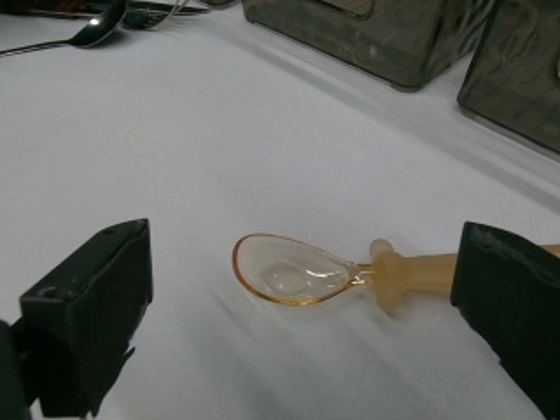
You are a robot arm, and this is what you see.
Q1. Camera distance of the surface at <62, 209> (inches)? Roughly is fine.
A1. 7 in

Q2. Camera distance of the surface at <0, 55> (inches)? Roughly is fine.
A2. 11 in

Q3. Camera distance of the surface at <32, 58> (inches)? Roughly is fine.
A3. 10 in

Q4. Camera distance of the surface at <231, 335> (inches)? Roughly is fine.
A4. 5 in

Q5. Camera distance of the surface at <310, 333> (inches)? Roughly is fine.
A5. 5 in

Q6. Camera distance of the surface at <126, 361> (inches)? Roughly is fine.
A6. 5 in

